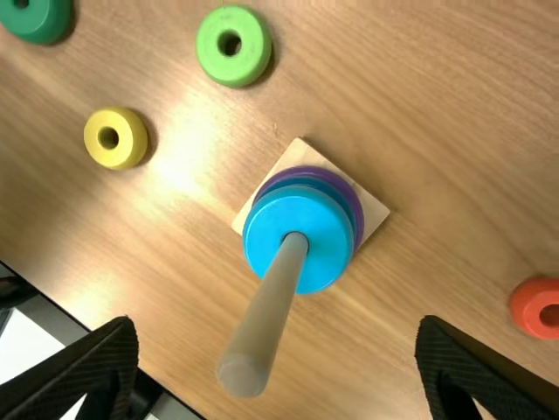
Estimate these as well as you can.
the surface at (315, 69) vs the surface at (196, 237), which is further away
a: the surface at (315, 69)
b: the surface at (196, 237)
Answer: b
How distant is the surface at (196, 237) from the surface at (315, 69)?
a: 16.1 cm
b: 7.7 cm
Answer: a
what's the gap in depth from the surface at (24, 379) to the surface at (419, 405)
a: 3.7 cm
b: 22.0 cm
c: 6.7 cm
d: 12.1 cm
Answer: b
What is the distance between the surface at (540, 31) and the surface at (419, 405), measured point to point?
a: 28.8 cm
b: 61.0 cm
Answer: a
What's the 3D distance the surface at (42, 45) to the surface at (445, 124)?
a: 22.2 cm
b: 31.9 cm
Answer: b
